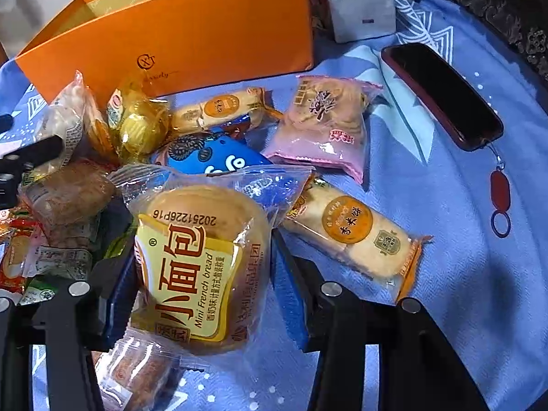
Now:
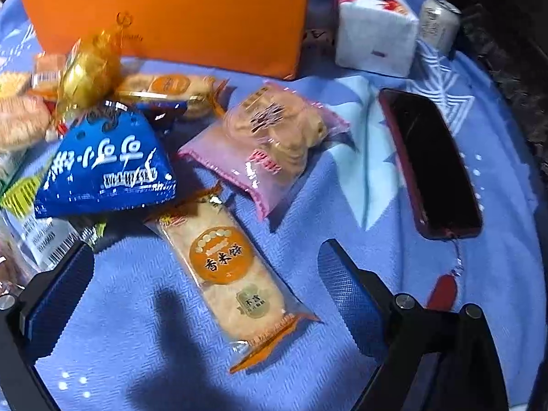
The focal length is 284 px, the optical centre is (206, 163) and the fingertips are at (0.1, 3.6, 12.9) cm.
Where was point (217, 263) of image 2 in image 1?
[348, 227]
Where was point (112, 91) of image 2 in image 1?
[170, 129]
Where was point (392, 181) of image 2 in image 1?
[426, 119]
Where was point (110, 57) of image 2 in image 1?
[155, 98]
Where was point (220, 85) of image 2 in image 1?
[260, 92]
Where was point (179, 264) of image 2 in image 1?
[309, 247]
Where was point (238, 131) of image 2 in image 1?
[305, 123]
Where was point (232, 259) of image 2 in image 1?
[357, 219]
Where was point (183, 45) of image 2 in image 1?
[209, 68]
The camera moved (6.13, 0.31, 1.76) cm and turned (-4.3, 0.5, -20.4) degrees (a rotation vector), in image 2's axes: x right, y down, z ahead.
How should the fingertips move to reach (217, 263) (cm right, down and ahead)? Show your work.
Match in image 1: (348, 227)
Lens distortion: too large to triangulate
Estimated depth ~ 13.8 cm
Right of the camera ~ 0.5 cm
Down from the camera ~ 5.1 cm
Offset = (right, down, depth) - fingertips = (0.5, 5.1, 13.8) - (0.1, 3.6, 12.9) = (0.4, 1.5, 0.9) cm
Would the fingertips close on that exact spot? maybe
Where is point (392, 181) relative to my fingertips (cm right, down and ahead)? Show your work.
Match in image 1: (426, 119)
Lens distortion: too large to triangulate
Estimated depth ~ 17.8 cm
Right of the camera ~ 13.8 cm
Down from the camera ~ 1.4 cm
Offset = (right, down, depth) - fingertips = (13.8, 1.4, 17.8) - (0.1, 3.6, 12.9) = (13.7, -2.2, 4.9) cm
Would the fingertips close on that exact spot? no
